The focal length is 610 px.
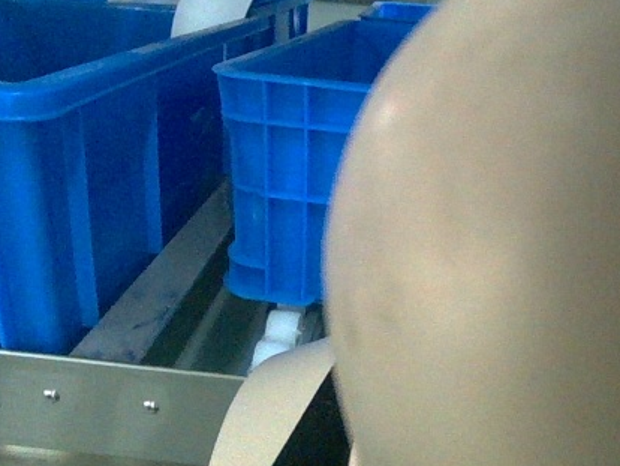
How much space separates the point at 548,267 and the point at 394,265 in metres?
0.017

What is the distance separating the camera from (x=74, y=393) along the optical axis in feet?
1.178

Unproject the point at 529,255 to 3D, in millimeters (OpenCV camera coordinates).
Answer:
(19, 2, 50)

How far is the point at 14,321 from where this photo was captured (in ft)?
1.198

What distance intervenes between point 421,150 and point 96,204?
34.9 centimetres

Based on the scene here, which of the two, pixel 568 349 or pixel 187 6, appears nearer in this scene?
pixel 568 349

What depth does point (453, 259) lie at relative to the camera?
55mm

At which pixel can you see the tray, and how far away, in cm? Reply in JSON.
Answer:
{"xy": [280, 170], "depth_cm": 39.2}

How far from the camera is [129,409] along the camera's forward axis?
35.8 cm

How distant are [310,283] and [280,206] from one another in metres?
0.060

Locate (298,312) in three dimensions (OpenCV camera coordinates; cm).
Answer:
(-0.7, 5.6, 43.1)

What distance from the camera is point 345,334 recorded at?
70 mm

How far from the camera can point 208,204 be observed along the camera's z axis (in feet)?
1.752

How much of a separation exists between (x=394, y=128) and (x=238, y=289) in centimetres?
38.1

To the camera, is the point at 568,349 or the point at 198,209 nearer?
the point at 568,349

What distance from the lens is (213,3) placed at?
70.5 cm

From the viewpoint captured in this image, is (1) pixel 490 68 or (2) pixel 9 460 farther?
(2) pixel 9 460

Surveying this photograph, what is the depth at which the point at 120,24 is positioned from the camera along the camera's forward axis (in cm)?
74.6
